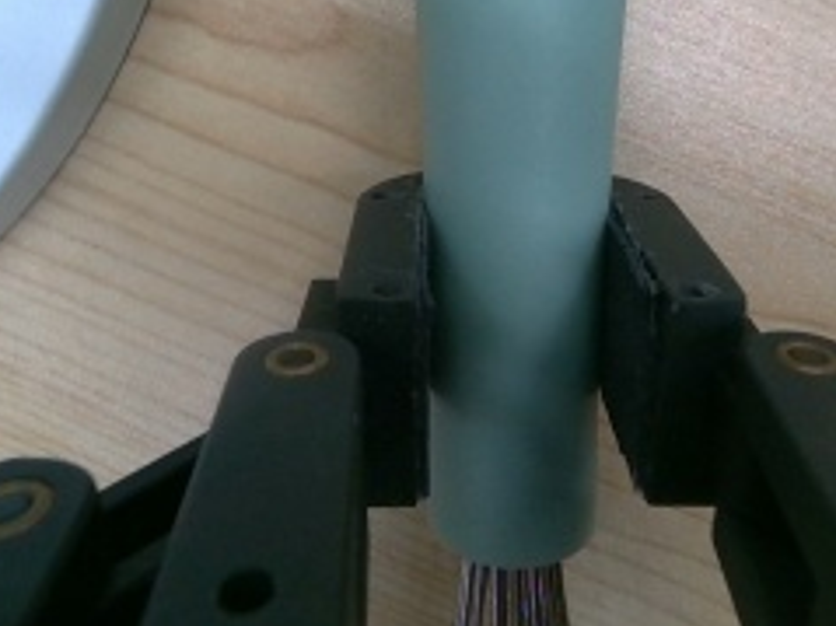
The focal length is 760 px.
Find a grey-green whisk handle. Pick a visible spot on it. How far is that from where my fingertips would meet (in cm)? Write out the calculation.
Where the fingertips would meet: at (523, 260), depth ≈ 11.2 cm
Grey-green whisk handle: at (519, 113), depth ≈ 7.4 cm
Ahead = object depth − fingertip depth = 7.4 − 11.2 = -3.8 cm
Right of the fingertips ≈ -0.3 cm
Down from the fingertips ≈ -1.6 cm
Straight-line distance = √(ahead² + right² + down²) = √((-3.8)² + (-0.3)² + (-1.6)²) = 4.1 cm
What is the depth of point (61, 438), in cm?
11.5
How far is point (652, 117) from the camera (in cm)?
10.6
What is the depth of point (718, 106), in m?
0.11
